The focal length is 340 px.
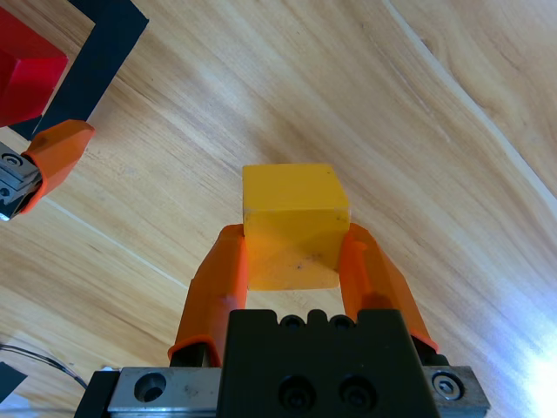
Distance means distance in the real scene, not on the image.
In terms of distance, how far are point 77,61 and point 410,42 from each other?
0.178 metres

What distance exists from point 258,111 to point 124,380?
0.154 meters

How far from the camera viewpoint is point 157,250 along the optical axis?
23.8 centimetres

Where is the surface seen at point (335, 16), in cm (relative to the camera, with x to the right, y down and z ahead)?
(2.9, -10.2, 17.3)

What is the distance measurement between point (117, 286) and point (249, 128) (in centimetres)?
15.5

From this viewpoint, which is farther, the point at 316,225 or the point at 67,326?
the point at 67,326

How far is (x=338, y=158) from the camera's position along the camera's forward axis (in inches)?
8.21

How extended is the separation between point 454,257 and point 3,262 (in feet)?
1.066

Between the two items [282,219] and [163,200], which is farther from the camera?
[163,200]

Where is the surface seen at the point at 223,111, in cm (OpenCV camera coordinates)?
(-3.2, -6.0, 19.5)

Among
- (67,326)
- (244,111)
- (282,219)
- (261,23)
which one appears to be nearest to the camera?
(282,219)

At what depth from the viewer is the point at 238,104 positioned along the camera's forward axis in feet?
0.633

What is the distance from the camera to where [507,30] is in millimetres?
177

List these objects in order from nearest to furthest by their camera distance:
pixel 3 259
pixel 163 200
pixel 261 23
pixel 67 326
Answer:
1. pixel 261 23
2. pixel 163 200
3. pixel 3 259
4. pixel 67 326

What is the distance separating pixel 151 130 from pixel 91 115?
0.113ft

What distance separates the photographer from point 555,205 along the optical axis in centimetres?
22.5

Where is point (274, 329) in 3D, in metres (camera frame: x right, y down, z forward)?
(-0.001, 0.026, 0.078)

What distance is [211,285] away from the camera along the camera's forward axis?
10.6 cm

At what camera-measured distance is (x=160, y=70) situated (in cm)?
18.4

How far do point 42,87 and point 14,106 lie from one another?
18mm

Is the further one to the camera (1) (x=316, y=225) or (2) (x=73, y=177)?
(2) (x=73, y=177)

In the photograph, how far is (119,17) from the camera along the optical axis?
0.565 feet

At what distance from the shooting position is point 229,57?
18.1 cm
